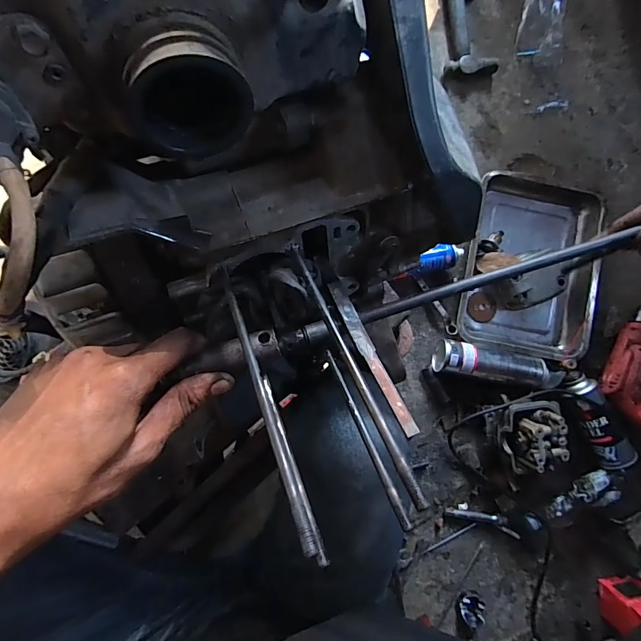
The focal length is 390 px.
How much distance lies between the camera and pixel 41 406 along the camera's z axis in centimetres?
19.6

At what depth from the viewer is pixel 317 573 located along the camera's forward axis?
46.1 centimetres

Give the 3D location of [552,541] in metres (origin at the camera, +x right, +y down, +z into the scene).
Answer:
(0.466, 0.444, 0.777)

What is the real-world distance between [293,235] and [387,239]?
7.0cm

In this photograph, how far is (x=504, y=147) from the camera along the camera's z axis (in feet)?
2.665

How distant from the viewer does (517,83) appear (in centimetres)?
80.9

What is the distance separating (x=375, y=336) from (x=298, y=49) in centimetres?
22.9

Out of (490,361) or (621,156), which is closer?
(490,361)

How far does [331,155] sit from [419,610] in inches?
33.41

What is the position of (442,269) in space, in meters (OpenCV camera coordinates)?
(0.233, -0.097, 0.738)

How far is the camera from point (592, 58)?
830mm

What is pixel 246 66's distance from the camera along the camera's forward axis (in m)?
0.187

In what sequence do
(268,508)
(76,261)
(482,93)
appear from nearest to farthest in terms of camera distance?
(76,261), (268,508), (482,93)

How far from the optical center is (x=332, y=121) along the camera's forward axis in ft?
0.789

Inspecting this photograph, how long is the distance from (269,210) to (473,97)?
741 millimetres

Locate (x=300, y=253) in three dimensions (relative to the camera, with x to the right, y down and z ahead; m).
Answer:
(-0.014, -0.047, 0.271)

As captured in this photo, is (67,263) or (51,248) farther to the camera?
(67,263)

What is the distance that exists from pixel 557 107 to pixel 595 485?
766 mm

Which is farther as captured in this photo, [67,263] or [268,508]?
[268,508]

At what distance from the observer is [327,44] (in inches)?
7.63

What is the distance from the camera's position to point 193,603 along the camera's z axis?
0.455m

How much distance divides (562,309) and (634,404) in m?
0.213

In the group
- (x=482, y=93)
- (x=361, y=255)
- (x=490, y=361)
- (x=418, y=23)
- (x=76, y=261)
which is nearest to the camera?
(x=418, y=23)
